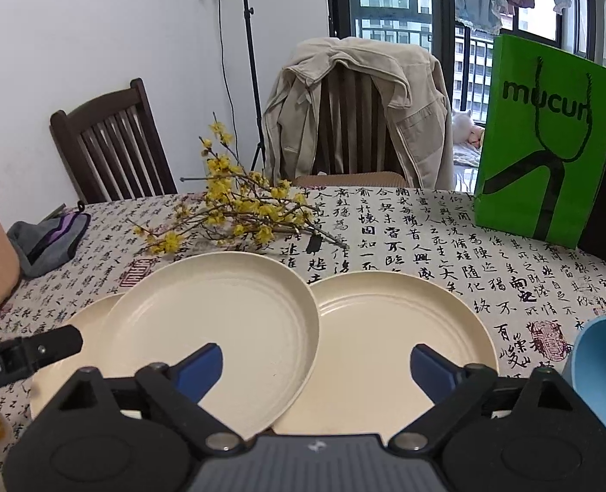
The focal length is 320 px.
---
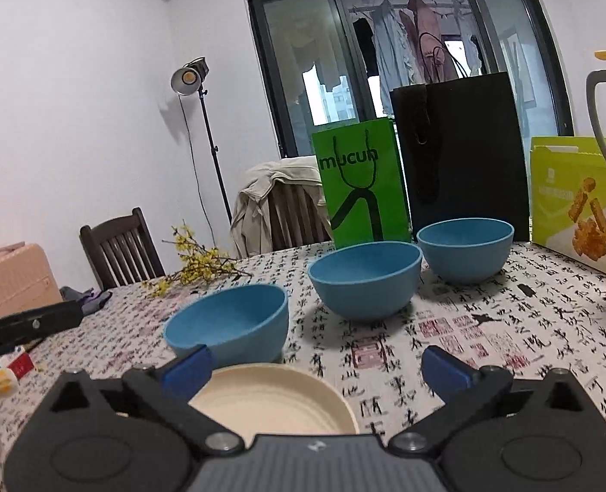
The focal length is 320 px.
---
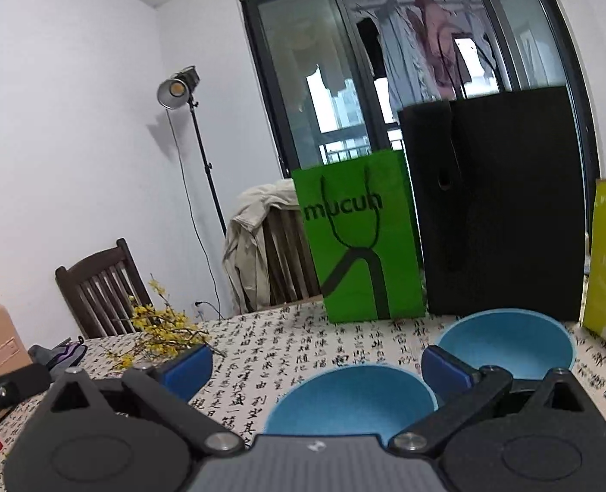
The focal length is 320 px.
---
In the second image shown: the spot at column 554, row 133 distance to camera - 2037 mm
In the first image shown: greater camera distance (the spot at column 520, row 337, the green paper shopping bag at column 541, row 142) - The green paper shopping bag at column 541, row 142
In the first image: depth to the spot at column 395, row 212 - 468 mm
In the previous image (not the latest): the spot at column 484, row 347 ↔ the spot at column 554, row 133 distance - 2882 mm
